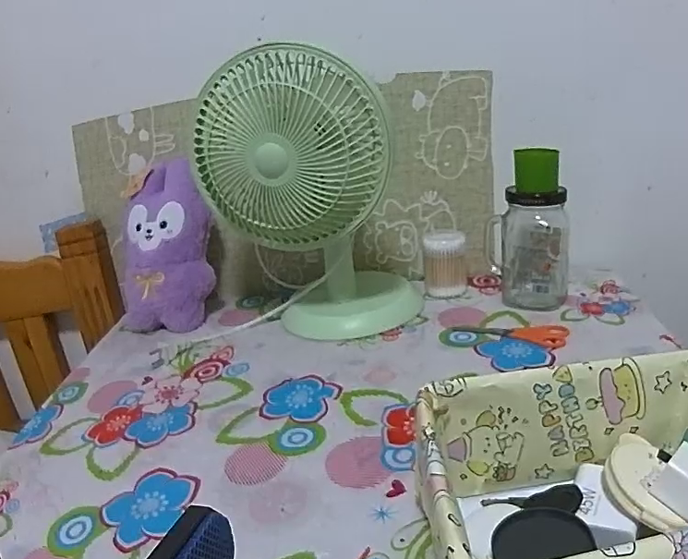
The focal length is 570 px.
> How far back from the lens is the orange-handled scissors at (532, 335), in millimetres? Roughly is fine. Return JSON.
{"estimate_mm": 584}
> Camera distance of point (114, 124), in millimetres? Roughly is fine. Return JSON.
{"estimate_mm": 756}
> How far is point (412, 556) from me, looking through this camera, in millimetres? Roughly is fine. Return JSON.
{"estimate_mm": 321}
